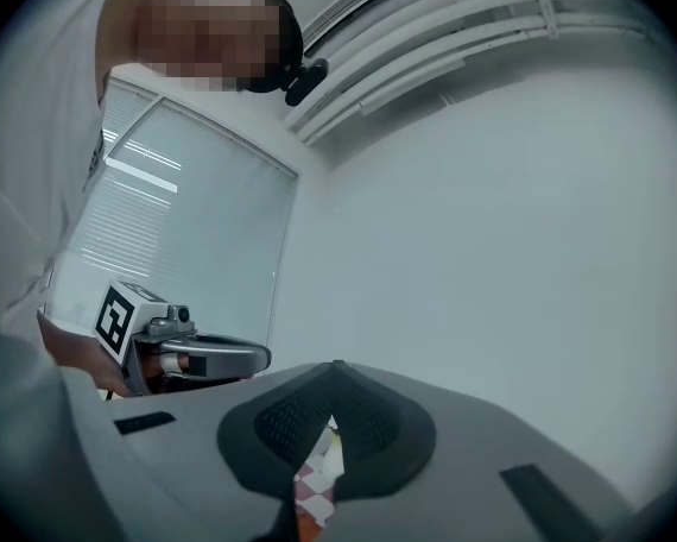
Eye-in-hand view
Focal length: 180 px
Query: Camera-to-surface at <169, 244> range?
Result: 26.2 inches
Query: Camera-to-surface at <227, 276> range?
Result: 33.9 inches
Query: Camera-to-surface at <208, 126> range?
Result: 30.5 inches
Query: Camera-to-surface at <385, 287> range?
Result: 32.2 inches
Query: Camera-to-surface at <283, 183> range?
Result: 44.8 inches
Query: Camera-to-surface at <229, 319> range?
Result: 33.4 inches
